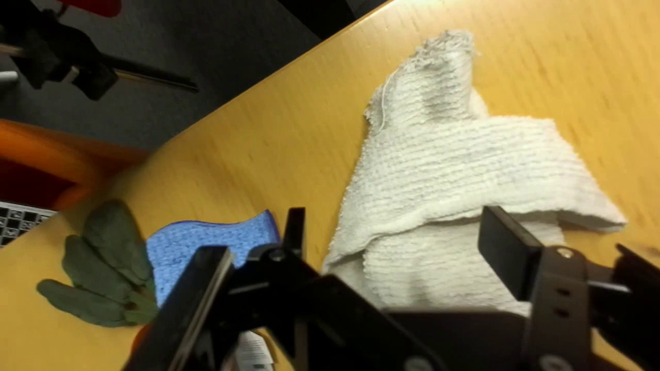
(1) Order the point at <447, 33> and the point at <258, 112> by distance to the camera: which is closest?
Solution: point at <447, 33>
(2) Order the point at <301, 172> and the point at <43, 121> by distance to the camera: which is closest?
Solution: point at <301, 172>
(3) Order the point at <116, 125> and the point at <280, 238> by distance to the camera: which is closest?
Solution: point at <280, 238>
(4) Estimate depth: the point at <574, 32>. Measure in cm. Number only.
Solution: 24.6
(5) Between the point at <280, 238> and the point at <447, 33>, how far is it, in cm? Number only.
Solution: 20.1
